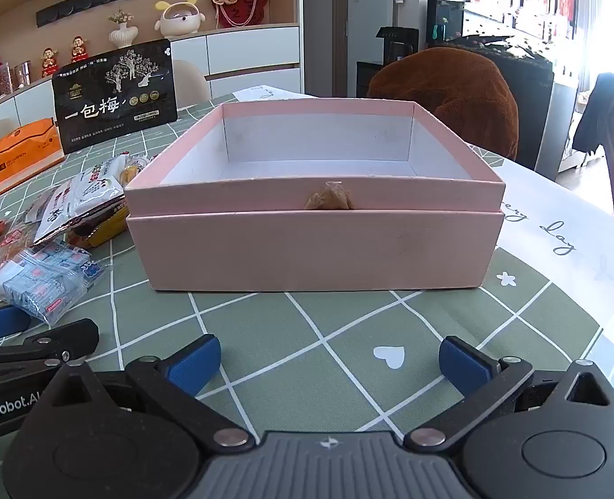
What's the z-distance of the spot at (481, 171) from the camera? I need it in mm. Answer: About 171 mm.
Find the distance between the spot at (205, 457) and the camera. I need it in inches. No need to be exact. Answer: Roughly 2 in.
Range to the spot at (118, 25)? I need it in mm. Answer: Depth: 1069 mm.
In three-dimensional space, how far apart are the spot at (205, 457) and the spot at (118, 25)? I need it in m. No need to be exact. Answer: roughly 1.69 m
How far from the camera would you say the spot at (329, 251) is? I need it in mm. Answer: Approximately 169 mm.
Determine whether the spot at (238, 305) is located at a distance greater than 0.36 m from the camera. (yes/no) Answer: No.
